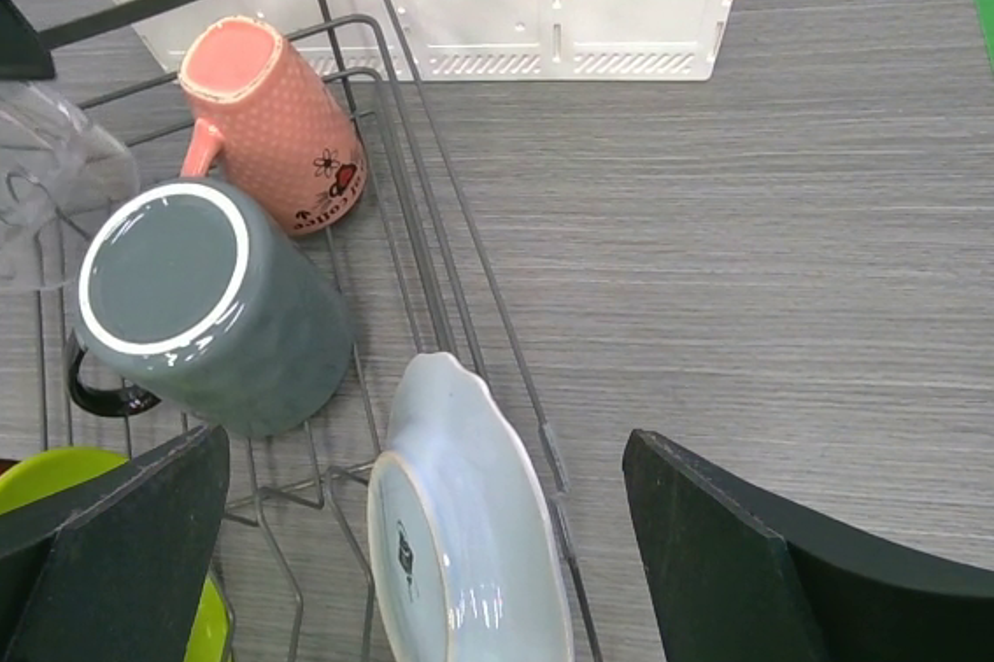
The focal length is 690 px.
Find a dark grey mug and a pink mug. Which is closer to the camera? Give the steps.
Dark grey mug: at (205, 309), depth ≈ 24.4 cm
Pink mug: at (270, 121), depth ≈ 28.5 cm
Comparison: 24.4 < 28.5
Closer to the camera: dark grey mug
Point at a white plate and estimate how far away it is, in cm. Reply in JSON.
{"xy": [465, 566], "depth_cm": 19.2}
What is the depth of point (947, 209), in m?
0.324
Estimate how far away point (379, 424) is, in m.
0.334
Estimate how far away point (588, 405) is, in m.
0.321
